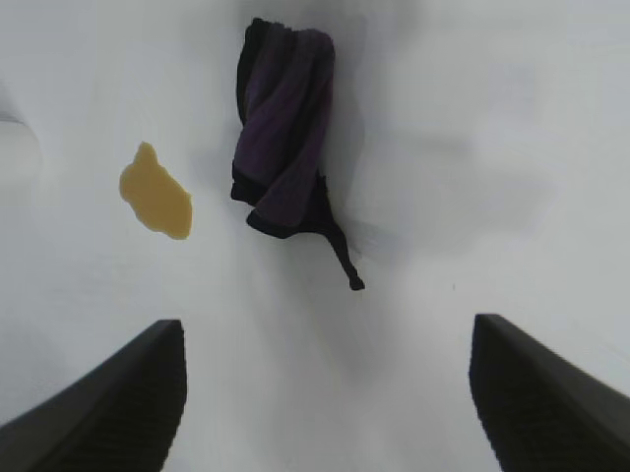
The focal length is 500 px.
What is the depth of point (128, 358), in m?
0.10
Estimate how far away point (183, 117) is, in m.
0.33
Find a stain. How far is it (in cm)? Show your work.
Location: (160, 202)
Edge pixels: (130, 164), (187, 236)
Span in pixels = √((187 − 130)² + (236 − 164)²) = 92 px
Physical span ≈ 6.7 cm
Depth = focal length × physical span ÷ span in pixels = 500 × 6.7 ÷ 92 = 36.4 cm
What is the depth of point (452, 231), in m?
0.25
